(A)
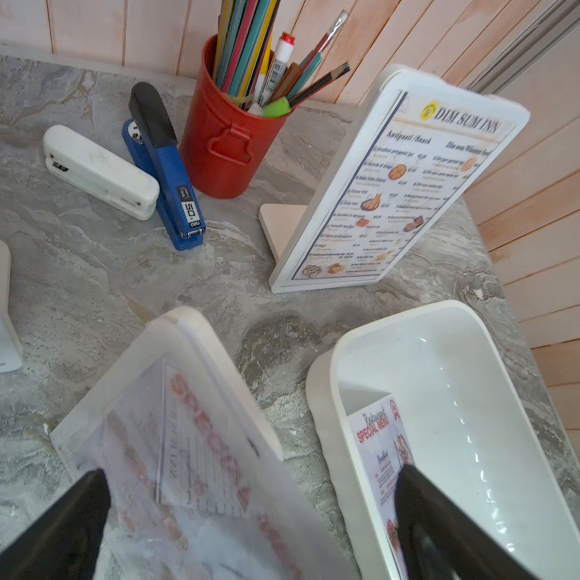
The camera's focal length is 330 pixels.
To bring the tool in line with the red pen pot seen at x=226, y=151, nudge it left.
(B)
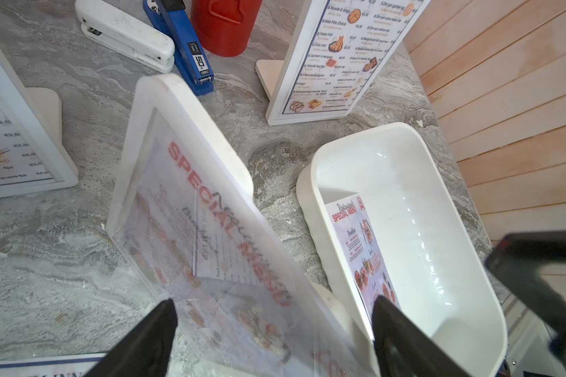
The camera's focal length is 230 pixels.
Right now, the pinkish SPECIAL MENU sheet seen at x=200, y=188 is 55 mm from the gripper tips.
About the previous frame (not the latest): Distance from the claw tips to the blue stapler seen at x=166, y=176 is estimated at 277 mm.
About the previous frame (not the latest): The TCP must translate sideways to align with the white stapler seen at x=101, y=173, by 133 mm left.
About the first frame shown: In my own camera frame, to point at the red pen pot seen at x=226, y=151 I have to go up.
